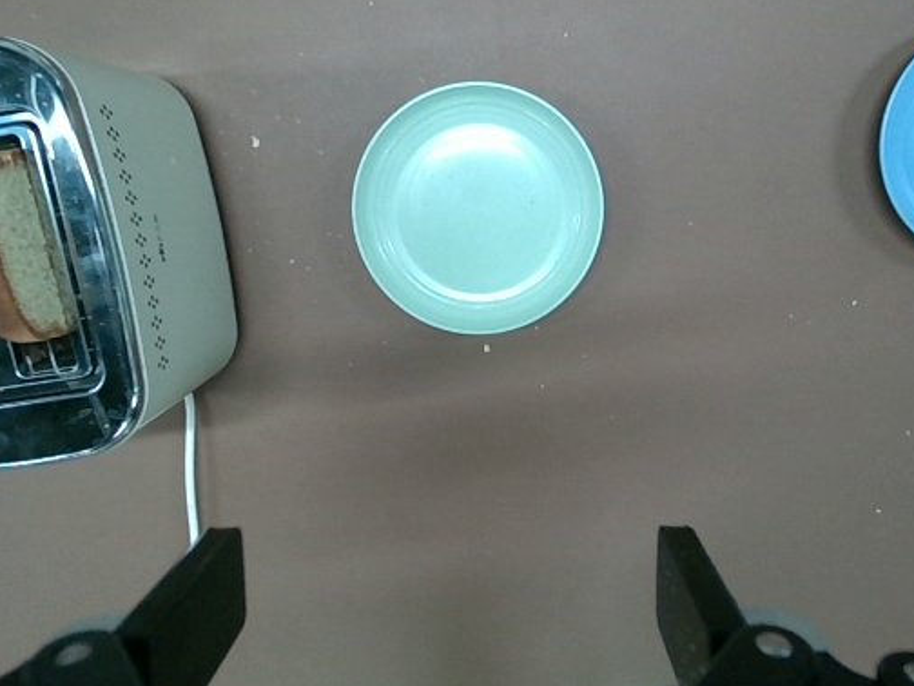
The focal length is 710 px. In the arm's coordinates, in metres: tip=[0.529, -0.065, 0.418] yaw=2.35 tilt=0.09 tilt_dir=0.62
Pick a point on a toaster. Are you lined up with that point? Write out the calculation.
Toaster: pixel (106, 137)
Spot straight below the gripper: (492, 259)
Gap right in the picture ≈ -0.225 m
Gap up in the picture ≈ 0.101 m
Picture right, in the arm's axes = (cos(yaw), sin(yaw)) = (cos(2.35), sin(2.35)) = (-0.703, 0.711)
Picture up, in the arm's axes = (-sin(yaw), cos(yaw)) = (-0.711, -0.703)
Move = gap right * picture right + gap up * picture up = -0.225 * (-0.703, 0.711) + 0.101 * (-0.711, -0.703) = (0.086, -0.231) m
Target = tip + move = (0.529, -0.065) + (0.086, -0.231) = (0.615, -0.296) m
Length of the move = sqrt(0.086^2 + (-0.231)^2) = 0.246 m
Lined up (within 0.02 m)? 0.246 >= 0.02, so no
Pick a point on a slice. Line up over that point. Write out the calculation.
Slice: pixel (6, 245)
Spot straight below the gripper: (492, 259)
Gap right in the picture ≈ -0.248 m
Gap up in the picture ≈ 0.044 m
Picture right, in the arm's axes = (cos(yaw), sin(yaw)) = (cos(2.35), sin(2.35)) = (-0.703, 0.711)
Picture up, in the arm's axes = (-sin(yaw), cos(yaw)) = (-0.711, -0.703)
Move = gap right * picture right + gap up * picture up = -0.248 * (-0.703, 0.711) + 0.044 * (-0.711, -0.703) = (0.143, -0.207) m
Target = tip + move = (0.529, -0.065) + (0.143, -0.207) = (0.672, -0.272) m
Length of the move = sqrt(0.143^2 + (-0.207)^2) = 0.252 m
Lined up already (within 0.02 m)? 0.252 >= 0.02, so no
